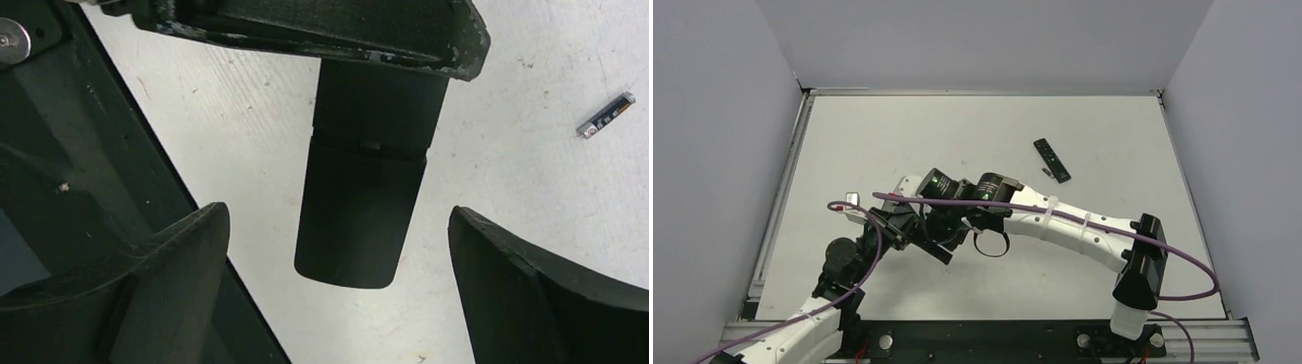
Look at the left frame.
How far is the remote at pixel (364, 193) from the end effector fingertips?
17 millimetres

